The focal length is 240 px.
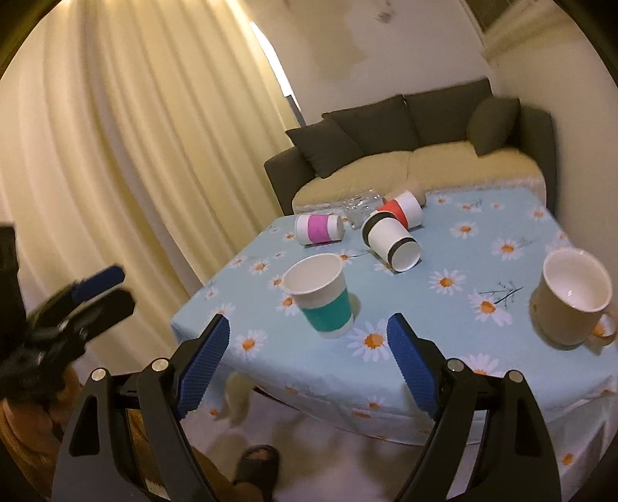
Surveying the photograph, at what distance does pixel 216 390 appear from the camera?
532mm

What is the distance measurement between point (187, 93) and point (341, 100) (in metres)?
0.97

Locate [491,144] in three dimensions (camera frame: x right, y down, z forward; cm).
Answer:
(74.8, -45.3, 65.8)

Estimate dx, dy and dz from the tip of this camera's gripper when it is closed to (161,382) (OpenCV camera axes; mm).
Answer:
(-51, 7, -67)

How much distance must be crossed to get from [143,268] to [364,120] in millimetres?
1336

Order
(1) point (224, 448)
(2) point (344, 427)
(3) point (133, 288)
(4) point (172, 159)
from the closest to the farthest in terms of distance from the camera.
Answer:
(2) point (344, 427) → (1) point (224, 448) → (3) point (133, 288) → (4) point (172, 159)

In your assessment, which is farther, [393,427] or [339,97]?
[339,97]

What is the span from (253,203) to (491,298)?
1235 mm

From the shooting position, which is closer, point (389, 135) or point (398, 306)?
point (398, 306)

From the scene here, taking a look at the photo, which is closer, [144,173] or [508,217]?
[508,217]

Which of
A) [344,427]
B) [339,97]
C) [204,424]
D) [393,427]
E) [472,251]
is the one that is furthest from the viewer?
[339,97]

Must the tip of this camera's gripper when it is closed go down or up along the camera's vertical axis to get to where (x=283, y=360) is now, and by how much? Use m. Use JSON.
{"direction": "down", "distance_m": 0.099}

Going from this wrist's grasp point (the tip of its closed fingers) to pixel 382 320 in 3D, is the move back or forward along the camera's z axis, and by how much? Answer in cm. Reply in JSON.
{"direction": "forward", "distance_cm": 15.5}

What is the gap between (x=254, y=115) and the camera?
1.27 meters

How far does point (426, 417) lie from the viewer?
18.5 cm

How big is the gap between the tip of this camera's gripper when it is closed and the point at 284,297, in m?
0.29

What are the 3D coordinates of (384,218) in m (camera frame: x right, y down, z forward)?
(0.127, -0.061, 0.371)

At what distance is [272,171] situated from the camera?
1.09 m

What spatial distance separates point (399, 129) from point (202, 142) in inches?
41.57

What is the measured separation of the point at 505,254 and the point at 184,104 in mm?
1325

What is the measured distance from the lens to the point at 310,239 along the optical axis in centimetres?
51.2

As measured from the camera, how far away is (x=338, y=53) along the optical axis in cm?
110.7

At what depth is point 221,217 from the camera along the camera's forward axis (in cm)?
111.4

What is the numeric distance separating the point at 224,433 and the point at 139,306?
0.58 m

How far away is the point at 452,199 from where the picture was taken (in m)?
0.47

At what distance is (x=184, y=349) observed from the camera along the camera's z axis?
8.2 cm

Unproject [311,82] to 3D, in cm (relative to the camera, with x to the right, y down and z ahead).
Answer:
(3.8, -121.1, 132.6)
